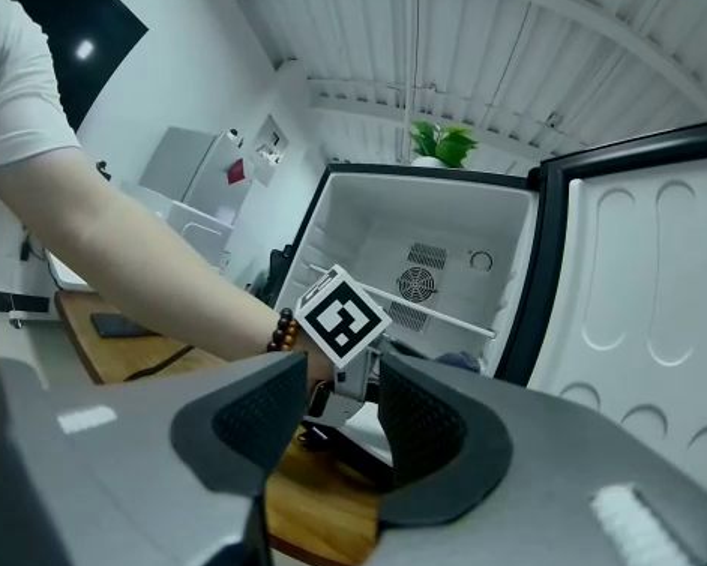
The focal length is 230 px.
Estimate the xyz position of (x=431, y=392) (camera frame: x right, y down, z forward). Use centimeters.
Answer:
(2.7, 3.9, 7.7)

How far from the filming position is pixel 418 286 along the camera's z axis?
511mm

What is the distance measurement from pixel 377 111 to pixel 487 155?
1420 millimetres

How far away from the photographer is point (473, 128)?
190.0 centimetres

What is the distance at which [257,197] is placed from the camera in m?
2.207

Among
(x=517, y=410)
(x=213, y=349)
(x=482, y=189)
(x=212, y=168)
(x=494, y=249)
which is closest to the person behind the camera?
(x=517, y=410)

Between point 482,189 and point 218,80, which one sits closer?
point 482,189

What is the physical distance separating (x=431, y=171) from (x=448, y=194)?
0.154 ft

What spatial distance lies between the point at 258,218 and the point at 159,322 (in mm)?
2505

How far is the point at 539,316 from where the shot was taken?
0.613 feet

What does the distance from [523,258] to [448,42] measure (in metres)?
2.052

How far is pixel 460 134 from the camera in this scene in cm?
38.4

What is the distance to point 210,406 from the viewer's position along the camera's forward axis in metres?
0.053

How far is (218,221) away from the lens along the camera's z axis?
74.6cm

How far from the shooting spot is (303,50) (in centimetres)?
153.2

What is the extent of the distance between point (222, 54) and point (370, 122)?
1.887 m

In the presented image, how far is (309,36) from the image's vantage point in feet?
4.439

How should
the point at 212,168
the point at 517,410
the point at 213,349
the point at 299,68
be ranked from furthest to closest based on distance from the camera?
the point at 299,68 → the point at 212,168 → the point at 213,349 → the point at 517,410

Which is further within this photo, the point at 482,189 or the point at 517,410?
the point at 482,189

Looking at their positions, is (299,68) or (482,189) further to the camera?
(299,68)

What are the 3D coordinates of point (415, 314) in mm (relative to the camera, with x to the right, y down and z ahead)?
(141, 74, 519)

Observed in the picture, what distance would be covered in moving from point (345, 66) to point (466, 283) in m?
2.487

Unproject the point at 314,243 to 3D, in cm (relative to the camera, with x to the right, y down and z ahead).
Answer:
(-8.1, -8.0, 46.2)
